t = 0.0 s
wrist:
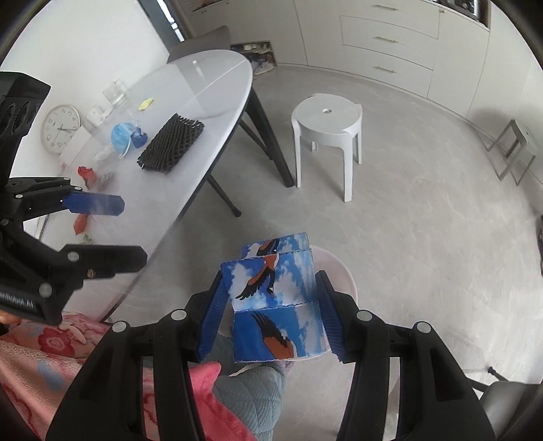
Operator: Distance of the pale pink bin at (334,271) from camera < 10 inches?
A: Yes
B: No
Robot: B: No
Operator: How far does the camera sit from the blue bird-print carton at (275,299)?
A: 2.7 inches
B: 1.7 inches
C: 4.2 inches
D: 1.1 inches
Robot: C: 4.2 inches
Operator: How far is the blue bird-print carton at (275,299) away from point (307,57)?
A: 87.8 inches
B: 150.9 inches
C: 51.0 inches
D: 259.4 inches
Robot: A: 87.8 inches
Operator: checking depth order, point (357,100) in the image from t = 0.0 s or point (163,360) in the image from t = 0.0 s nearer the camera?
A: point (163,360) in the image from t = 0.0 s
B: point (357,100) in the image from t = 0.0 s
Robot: A: point (163,360) in the image from t = 0.0 s
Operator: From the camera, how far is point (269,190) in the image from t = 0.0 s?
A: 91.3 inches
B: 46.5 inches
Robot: B: 46.5 inches
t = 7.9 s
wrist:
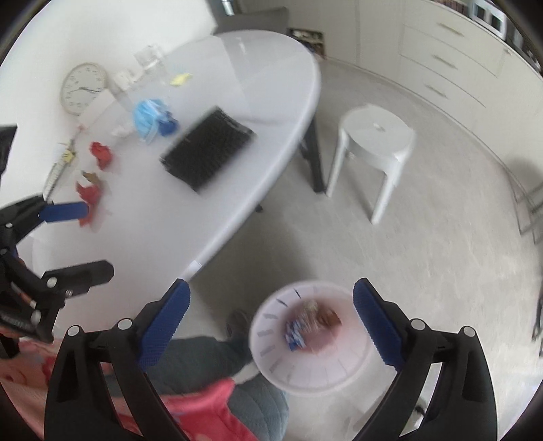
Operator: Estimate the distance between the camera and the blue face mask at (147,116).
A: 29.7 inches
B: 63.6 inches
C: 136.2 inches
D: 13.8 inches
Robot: D: 13.8 inches
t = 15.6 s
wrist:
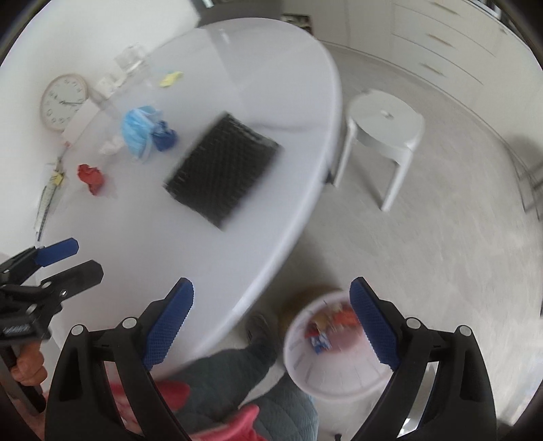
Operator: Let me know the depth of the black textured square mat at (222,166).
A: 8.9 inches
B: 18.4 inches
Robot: A: 8.9 inches
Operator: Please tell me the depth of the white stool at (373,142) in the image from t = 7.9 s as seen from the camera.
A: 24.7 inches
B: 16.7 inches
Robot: A: 24.7 inches
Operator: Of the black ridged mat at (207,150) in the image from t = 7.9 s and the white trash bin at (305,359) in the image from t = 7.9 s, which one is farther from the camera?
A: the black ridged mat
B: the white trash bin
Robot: B: the white trash bin
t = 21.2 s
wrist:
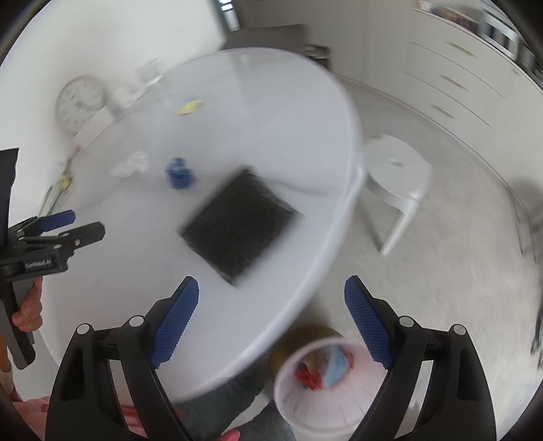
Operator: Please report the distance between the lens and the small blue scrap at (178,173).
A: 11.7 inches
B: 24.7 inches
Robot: A: 11.7 inches
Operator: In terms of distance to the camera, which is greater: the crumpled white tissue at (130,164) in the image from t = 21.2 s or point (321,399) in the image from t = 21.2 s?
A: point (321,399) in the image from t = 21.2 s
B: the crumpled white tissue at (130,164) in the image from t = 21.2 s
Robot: A: point (321,399) in the image from t = 21.2 s
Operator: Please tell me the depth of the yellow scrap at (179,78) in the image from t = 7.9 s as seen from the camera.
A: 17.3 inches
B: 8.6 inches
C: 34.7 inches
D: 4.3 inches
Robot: A: 17.3 inches
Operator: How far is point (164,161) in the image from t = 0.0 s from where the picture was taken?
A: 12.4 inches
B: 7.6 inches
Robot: A: 12.4 inches
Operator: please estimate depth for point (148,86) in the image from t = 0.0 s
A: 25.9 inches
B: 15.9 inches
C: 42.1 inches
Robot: A: 25.9 inches
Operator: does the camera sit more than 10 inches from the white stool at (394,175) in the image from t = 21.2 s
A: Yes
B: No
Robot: A: Yes
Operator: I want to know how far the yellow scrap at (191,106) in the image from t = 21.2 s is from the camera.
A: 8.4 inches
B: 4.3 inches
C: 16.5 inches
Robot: C: 16.5 inches
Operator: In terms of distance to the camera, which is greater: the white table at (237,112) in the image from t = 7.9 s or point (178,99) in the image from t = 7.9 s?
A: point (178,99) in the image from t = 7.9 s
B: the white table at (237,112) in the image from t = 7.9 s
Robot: A: point (178,99) in the image from t = 7.9 s
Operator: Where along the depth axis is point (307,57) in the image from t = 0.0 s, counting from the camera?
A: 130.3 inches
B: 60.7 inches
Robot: B: 60.7 inches
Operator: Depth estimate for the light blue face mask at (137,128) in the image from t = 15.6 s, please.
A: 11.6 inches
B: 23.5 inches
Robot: A: 11.6 inches
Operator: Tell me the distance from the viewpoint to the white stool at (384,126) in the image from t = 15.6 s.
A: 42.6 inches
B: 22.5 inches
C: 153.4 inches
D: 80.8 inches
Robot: B: 22.5 inches
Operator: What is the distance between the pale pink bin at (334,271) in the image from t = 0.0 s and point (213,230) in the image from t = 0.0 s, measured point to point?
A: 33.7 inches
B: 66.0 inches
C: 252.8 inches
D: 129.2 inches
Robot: A: 33.7 inches
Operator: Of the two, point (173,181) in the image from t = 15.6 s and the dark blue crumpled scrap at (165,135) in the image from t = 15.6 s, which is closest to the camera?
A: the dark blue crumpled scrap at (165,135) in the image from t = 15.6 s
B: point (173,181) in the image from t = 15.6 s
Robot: B: point (173,181) in the image from t = 15.6 s
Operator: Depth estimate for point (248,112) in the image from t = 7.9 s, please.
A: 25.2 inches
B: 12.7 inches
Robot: B: 12.7 inches
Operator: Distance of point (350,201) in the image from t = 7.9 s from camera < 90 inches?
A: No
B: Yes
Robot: B: Yes
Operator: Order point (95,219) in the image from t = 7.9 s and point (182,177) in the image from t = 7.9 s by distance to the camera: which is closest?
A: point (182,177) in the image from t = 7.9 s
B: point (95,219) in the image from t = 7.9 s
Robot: A: point (182,177) in the image from t = 7.9 s
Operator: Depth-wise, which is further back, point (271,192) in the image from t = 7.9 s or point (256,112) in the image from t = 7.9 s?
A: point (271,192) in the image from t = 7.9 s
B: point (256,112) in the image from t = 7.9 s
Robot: A: point (271,192) in the image from t = 7.9 s
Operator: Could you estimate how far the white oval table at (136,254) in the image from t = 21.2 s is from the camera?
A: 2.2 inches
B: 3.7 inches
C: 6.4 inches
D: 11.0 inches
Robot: D: 11.0 inches
